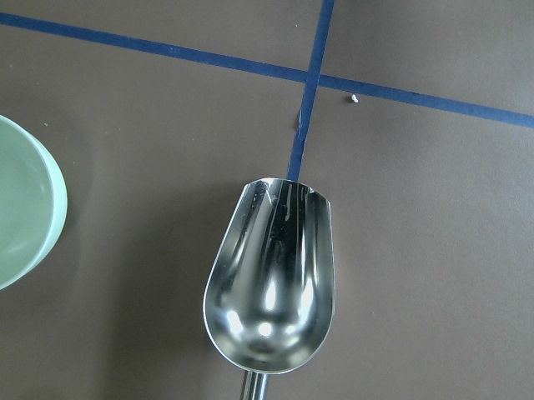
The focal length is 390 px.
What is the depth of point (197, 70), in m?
0.327
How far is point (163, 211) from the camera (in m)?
0.325
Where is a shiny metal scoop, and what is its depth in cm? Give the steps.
Pixel: (271, 292)
Edge pixels: (211, 271), (334, 312)
Span in the image = √((334 - 211)² + (312 - 271)²) = 130 px
Real span ≈ 10.0 cm
Depth = focal length × real span / span in the image = 390 × 10.0 / 130 = 30.0 cm
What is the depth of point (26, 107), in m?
0.328
